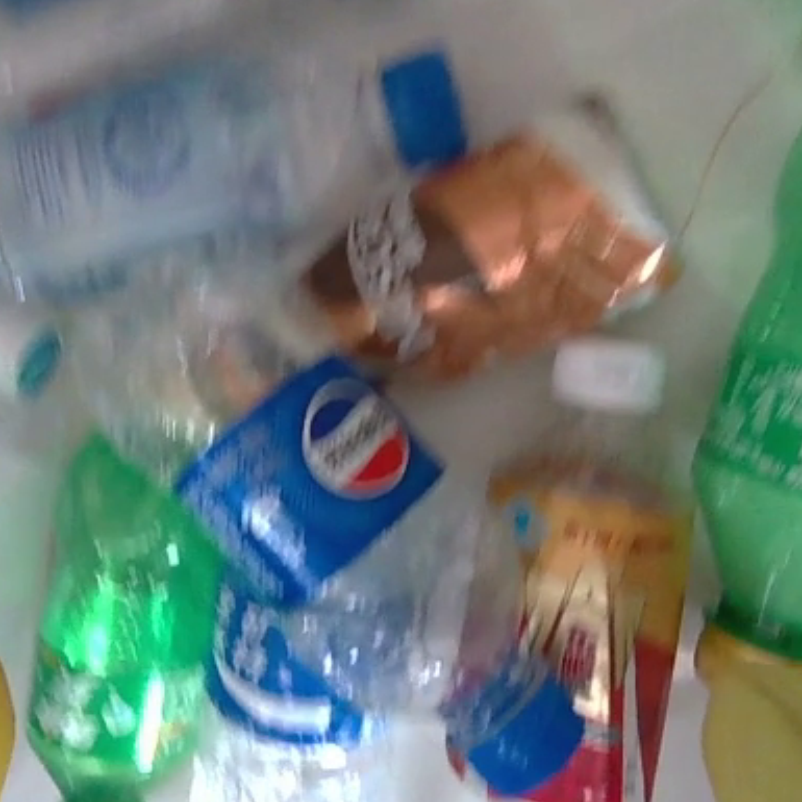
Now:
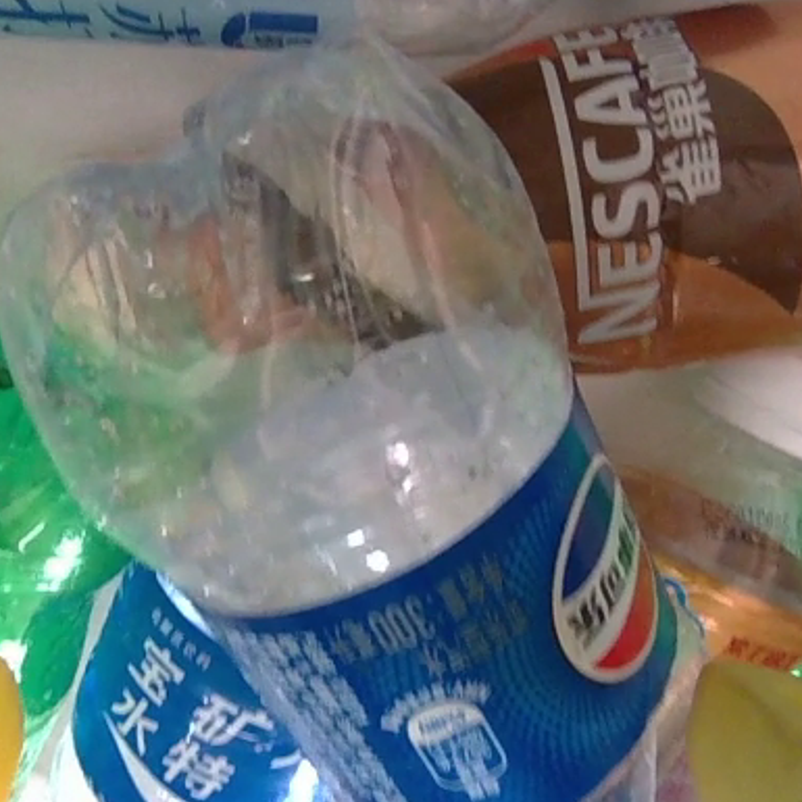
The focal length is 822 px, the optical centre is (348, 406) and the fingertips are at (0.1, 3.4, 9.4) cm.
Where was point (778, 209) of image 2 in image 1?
[457, 257]
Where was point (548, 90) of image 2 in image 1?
[348, 247]
